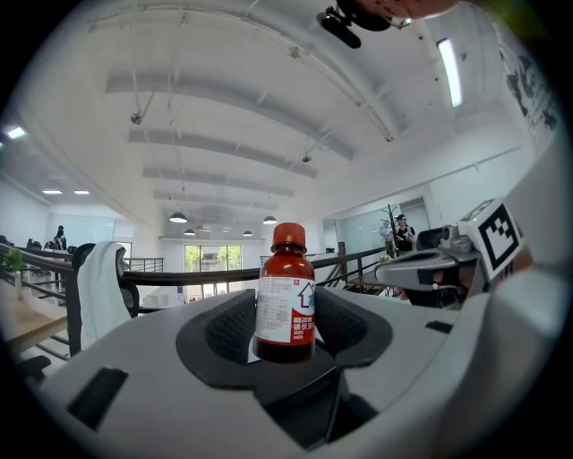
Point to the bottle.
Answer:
(285,295)

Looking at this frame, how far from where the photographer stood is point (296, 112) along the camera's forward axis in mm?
2219

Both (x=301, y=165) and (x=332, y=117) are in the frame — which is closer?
(x=332, y=117)

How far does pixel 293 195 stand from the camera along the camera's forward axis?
583.8 cm

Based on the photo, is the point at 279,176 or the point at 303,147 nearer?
the point at 303,147

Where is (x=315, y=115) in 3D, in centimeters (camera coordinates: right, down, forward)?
(61.4, -227.7, 228.1)

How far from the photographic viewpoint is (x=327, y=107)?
2.07m

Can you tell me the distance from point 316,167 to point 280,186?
67.65 inches

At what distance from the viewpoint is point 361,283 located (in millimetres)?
1306

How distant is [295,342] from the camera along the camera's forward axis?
70 millimetres

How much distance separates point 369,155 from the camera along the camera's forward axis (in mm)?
3267

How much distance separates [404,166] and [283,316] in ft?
13.49

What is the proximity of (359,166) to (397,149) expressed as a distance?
1.19m

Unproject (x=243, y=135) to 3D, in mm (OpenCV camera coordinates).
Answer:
(-991, -2105, 2732)

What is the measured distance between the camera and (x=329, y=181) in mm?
4420

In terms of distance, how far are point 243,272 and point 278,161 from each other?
366.9 cm

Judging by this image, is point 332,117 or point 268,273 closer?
point 268,273

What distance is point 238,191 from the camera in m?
4.88
